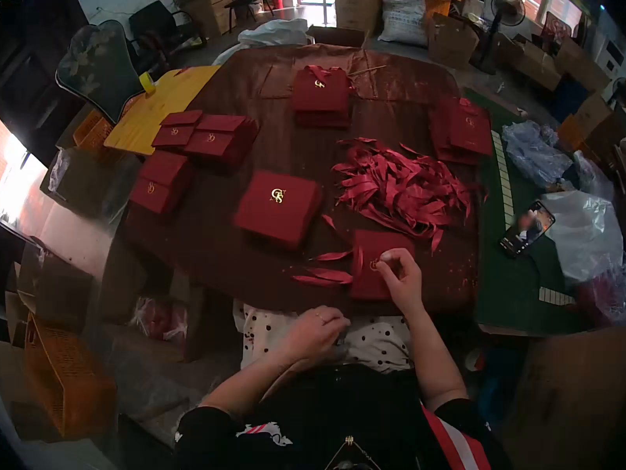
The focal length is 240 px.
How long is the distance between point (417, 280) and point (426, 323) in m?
0.085

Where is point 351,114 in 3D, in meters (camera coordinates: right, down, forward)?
(0.116, -0.363, 0.656)

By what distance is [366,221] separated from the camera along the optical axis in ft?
1.685

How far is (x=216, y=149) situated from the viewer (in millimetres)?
548

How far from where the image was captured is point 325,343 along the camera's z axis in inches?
16.26

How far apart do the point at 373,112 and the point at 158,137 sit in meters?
0.666

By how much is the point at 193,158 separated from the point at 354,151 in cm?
41.7

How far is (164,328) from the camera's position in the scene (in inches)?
27.69

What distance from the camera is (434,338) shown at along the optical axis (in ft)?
1.235

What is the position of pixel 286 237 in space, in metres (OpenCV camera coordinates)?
(-0.053, 0.004, 0.484)

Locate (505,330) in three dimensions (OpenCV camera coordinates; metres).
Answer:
(0.450, 0.224, 0.392)

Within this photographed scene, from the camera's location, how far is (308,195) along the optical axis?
499 mm

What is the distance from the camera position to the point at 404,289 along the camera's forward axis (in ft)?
1.341

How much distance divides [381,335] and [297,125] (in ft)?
1.933

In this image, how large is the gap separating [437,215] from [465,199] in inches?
4.30

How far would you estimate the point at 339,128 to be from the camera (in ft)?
2.012

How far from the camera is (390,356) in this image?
1.575 feet

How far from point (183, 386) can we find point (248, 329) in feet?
2.323
